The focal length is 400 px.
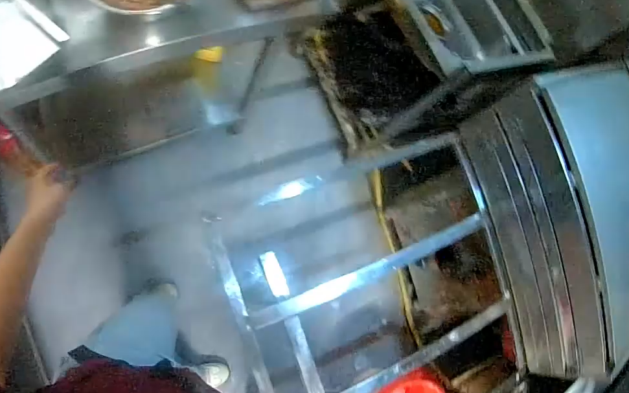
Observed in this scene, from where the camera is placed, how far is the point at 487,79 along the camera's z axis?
36.39 inches

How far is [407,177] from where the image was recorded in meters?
1.310

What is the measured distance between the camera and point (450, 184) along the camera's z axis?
111.1 cm

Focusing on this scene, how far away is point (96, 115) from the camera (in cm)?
125.5

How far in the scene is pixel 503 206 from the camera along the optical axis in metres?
0.869

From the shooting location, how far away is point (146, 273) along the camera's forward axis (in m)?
1.340

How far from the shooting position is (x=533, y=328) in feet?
2.724

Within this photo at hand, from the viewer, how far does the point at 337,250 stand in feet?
4.952

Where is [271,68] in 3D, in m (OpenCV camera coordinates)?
(-0.151, -0.493, 1.481)

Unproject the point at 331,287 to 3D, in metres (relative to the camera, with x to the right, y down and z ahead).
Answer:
(0.037, 0.179, 0.778)

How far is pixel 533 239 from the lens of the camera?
808 millimetres

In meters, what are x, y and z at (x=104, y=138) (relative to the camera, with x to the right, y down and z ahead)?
(-0.757, -0.223, 1.300)
